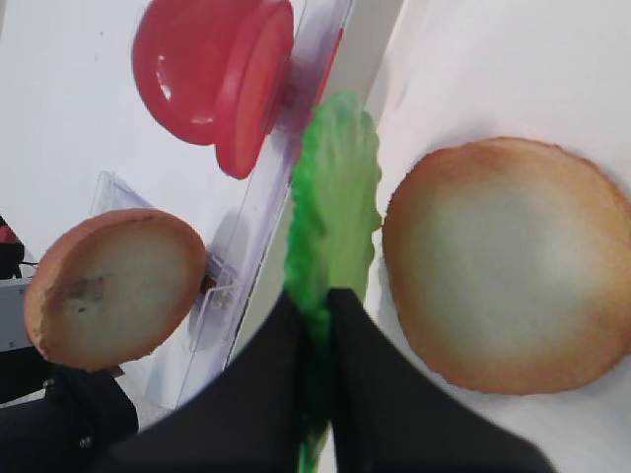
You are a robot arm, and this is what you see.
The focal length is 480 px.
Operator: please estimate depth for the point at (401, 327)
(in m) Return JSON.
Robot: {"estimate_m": 0.218}
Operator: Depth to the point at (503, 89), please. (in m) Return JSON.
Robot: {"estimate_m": 0.192}
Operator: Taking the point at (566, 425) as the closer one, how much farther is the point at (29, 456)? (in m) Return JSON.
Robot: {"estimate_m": 0.156}
